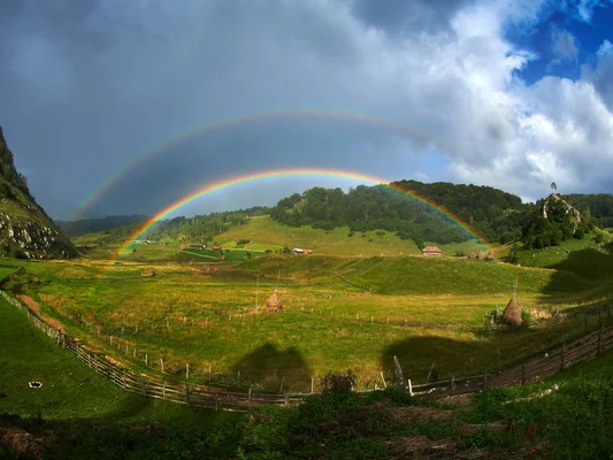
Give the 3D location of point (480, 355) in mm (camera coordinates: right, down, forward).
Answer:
(14415, 10473, 37789)

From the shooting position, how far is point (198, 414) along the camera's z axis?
83.4 ft

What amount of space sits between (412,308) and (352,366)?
111ft

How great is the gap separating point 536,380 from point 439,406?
892cm

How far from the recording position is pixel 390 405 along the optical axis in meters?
17.3

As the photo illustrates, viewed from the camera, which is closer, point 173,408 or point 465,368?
point 173,408

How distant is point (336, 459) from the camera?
12.0m

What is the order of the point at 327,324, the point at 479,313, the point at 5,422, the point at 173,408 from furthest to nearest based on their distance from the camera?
the point at 479,313 > the point at 327,324 > the point at 173,408 > the point at 5,422

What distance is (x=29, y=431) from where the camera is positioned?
14.7m

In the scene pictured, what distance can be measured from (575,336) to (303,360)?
20.5m

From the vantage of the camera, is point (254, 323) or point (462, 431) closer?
point (462, 431)

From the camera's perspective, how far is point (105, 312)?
2521 inches

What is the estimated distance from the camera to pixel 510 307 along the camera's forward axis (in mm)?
50078

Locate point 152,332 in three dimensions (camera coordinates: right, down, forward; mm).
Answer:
(-16659, 11166, 49944)

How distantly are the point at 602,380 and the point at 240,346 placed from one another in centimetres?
3171

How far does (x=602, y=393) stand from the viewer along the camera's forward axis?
1438 cm

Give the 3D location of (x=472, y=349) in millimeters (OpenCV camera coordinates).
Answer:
(15056, 10843, 41402)

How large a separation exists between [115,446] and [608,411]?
1508 cm

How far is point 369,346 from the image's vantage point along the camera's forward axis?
42265mm

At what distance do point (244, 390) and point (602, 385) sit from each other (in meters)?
21.7

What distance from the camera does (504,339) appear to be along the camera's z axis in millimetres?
43796

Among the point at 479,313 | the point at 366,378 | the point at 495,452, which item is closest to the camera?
the point at 495,452

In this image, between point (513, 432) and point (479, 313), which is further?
point (479, 313)
